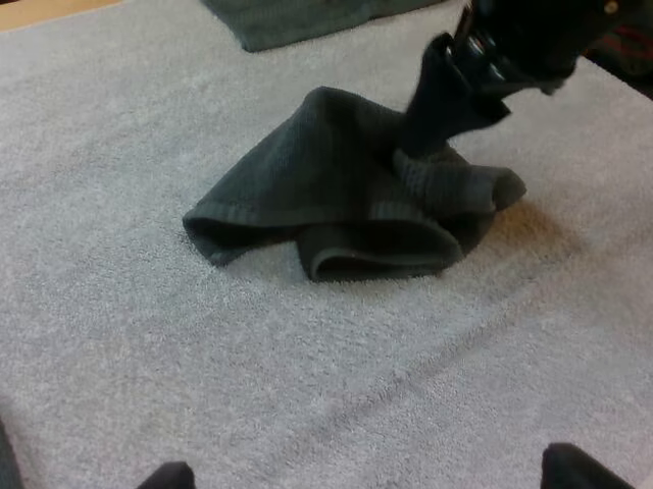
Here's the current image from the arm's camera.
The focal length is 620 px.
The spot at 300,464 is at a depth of 36.1 cm.
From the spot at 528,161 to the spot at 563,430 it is 24.8 cm.
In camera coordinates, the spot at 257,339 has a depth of 41.4 cm.
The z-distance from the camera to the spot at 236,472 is 35.2 cm.
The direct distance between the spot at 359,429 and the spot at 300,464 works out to 4.3 cm.
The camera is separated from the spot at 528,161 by 55.1 cm.
